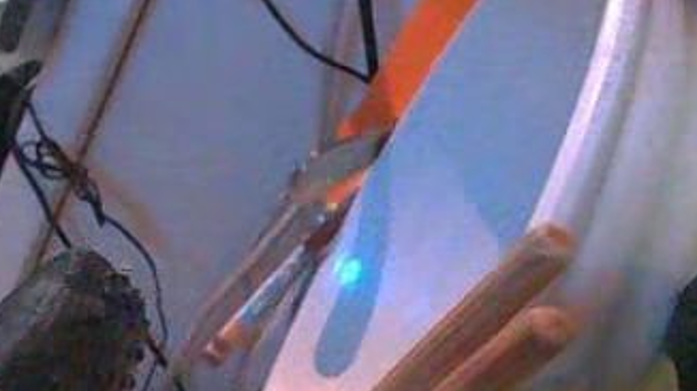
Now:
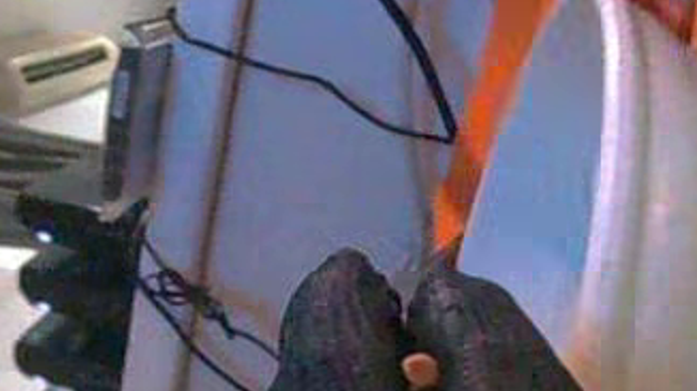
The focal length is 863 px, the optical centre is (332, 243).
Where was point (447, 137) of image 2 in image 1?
[366, 75]
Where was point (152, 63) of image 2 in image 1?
out of view
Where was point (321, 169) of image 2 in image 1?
[231, 75]
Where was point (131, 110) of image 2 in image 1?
out of view
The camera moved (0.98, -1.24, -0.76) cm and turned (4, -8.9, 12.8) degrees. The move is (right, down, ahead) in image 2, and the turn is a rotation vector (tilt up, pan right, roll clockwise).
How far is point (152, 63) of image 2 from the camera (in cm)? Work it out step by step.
Match in image 1: out of view, so can't triangulate
Estimated depth ≈ 49.7 cm
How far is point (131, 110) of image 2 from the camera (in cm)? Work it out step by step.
Match in image 1: out of view, so can't triangulate
Estimated depth ≈ 49.5 cm
